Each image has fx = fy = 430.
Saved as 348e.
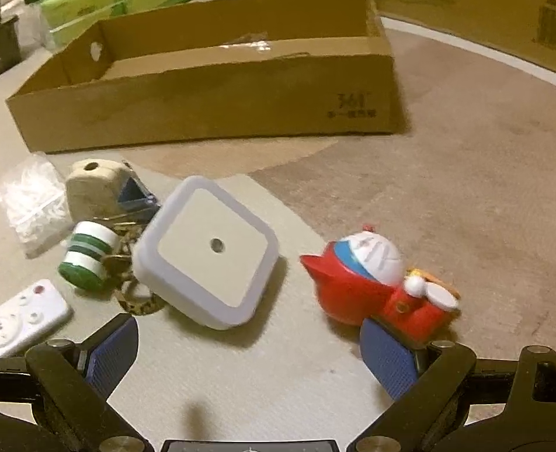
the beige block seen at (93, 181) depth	0.257 m
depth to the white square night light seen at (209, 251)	0.210 m
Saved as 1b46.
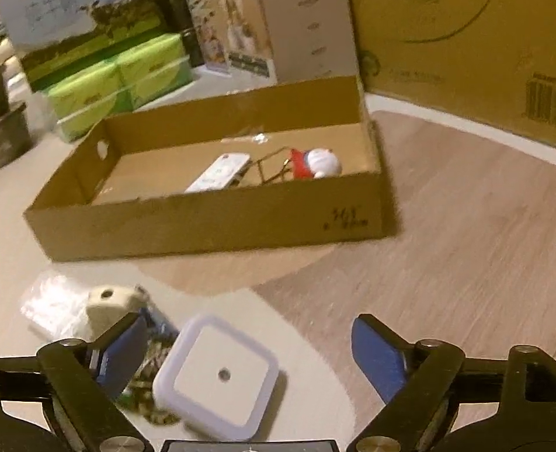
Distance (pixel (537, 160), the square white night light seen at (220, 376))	0.379 m
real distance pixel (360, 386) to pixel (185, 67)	0.663 m
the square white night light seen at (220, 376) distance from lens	0.240 m
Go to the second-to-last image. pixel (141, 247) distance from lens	0.194 m
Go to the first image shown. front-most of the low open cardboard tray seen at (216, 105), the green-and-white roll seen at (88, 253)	The green-and-white roll
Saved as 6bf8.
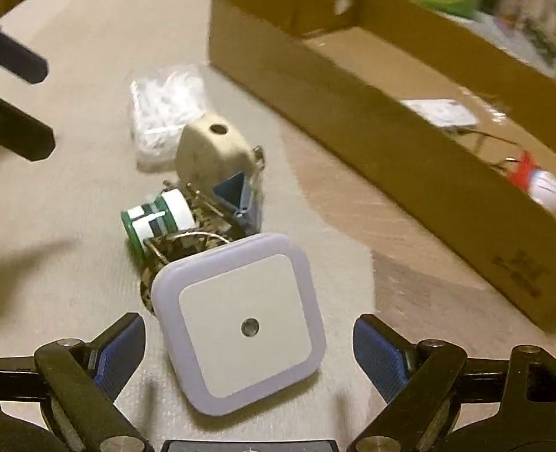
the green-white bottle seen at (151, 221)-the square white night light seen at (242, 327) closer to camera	The square white night light
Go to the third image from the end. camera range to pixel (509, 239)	0.240 m
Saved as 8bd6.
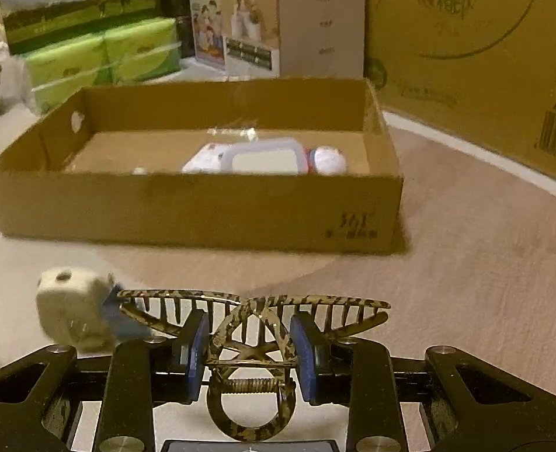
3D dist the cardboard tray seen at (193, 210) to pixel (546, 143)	0.361 m
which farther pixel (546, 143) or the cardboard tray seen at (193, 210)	Pixel (546, 143)
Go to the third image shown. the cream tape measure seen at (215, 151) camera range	0.222 m
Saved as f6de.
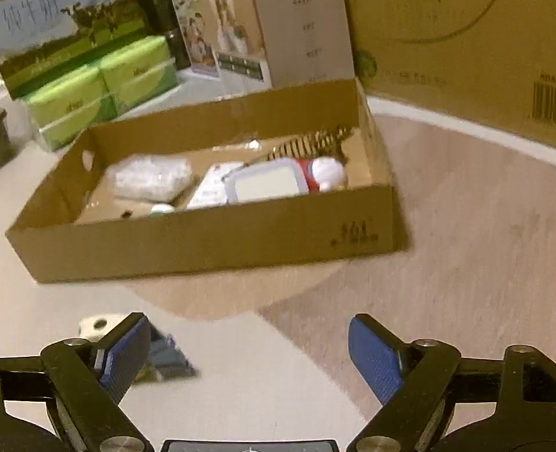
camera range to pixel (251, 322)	0.312 m
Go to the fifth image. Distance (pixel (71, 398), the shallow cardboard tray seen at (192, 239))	0.268 m
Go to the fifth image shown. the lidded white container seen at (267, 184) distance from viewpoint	0.350 m
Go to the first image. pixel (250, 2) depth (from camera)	0.457 m
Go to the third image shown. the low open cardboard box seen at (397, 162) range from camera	0.261 m
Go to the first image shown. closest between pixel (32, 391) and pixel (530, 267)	Pixel (32, 391)
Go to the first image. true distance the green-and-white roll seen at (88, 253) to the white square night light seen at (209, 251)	0.078 m
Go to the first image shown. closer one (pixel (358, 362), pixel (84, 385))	Pixel (84, 385)
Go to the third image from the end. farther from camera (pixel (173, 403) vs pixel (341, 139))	Pixel (341, 139)
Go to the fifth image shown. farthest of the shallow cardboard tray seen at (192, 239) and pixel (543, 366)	The shallow cardboard tray seen at (192, 239)
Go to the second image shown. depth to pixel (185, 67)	0.750 m
